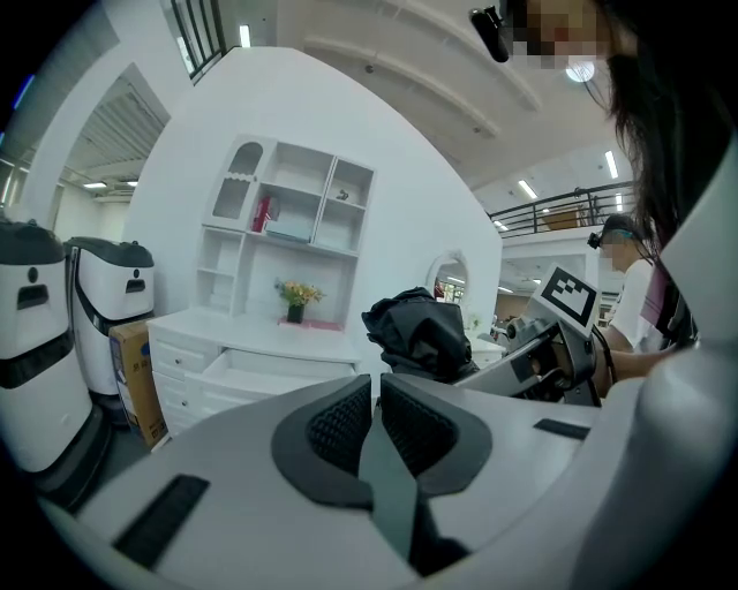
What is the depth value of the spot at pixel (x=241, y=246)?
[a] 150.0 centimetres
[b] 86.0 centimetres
[b] 86.0 centimetres
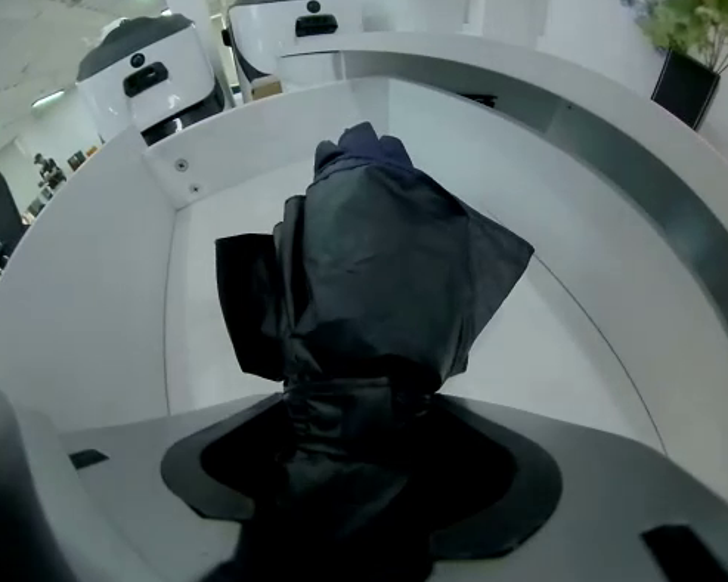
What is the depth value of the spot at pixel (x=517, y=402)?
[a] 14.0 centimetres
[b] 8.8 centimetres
[a] 14.0 centimetres
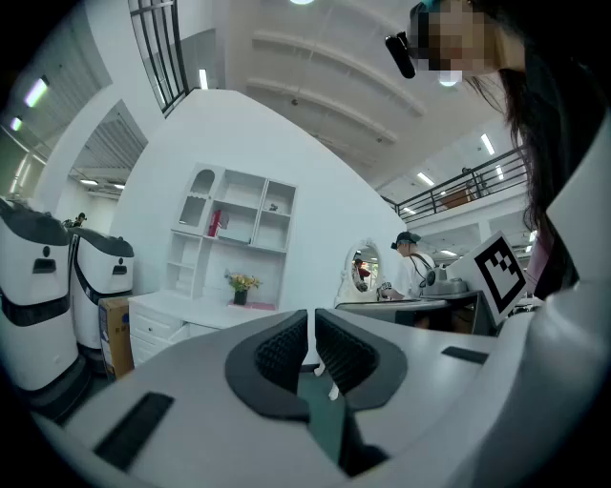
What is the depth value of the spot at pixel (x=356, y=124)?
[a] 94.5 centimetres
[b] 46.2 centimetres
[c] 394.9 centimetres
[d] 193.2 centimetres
[c] 394.9 centimetres
